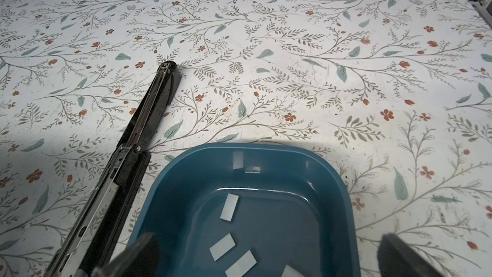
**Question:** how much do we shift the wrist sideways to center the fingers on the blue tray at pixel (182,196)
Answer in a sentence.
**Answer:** For the fingers to line up with the blue tray at pixel (182,196), the hand should shift 0.083m left.

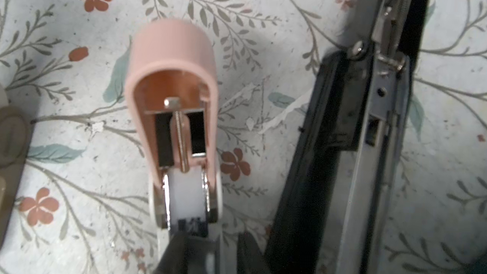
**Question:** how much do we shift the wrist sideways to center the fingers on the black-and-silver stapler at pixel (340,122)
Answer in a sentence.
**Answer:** For the fingers to line up with the black-and-silver stapler at pixel (340,122), the hand should shift 0.056m right.

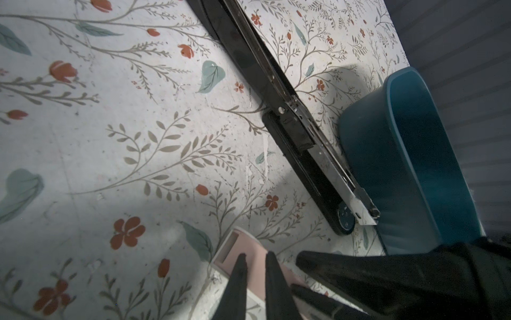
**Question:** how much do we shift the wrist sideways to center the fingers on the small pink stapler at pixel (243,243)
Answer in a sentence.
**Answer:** For the fingers to line up with the small pink stapler at pixel (243,243), the hand should shift 0.007m left.

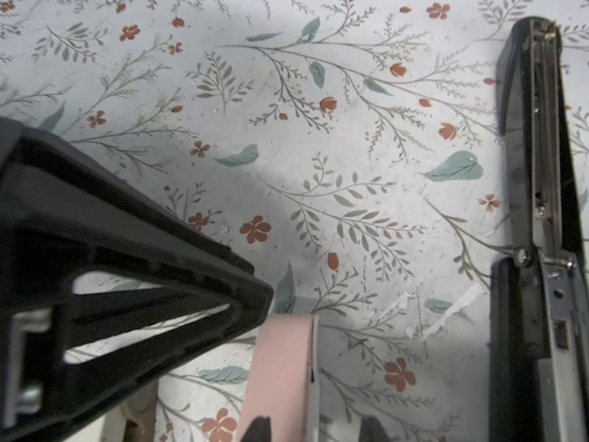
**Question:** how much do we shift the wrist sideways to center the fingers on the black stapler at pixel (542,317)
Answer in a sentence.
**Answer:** For the fingers to line up with the black stapler at pixel (542,317), the hand should shift 0.094m right.

